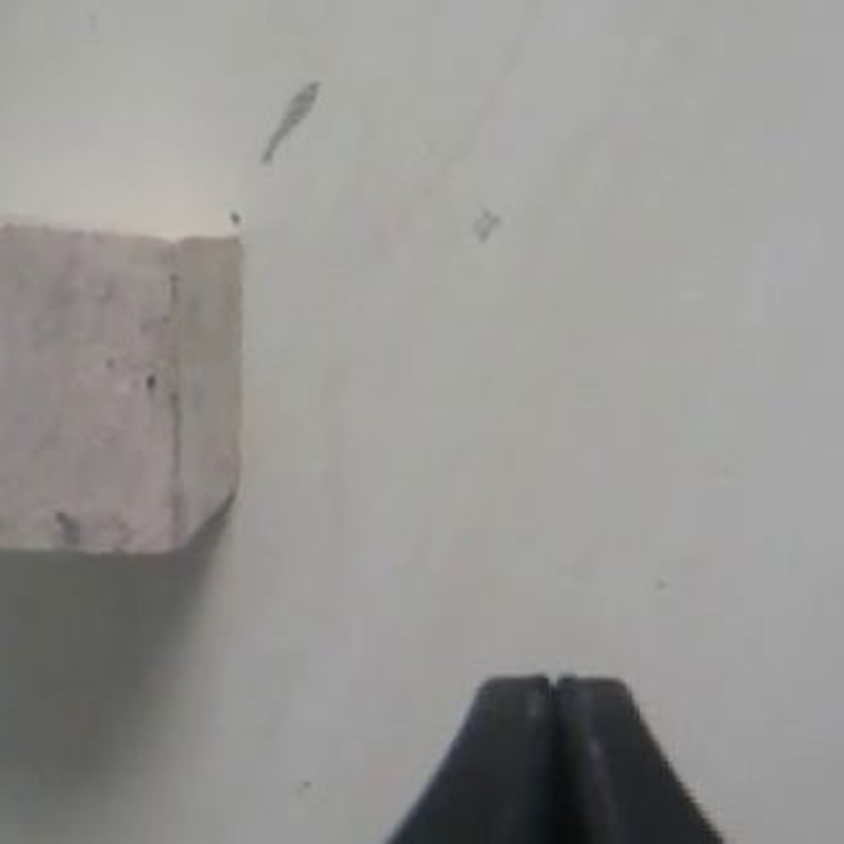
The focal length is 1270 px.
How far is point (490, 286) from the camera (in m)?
0.194
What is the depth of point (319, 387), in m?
0.195
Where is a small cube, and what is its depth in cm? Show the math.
Location: (42, 374)
Edges: (37, 549), (43, 228)
Apparent size = sqrt((43 - 37)^2 + (549 - 228)^2) = 321 px
Real size: about 3.9 cm
Depth = focal length * real size / apparent size = 1270 * 3.9 / 321 = 15.4 cm
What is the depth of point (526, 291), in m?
0.194
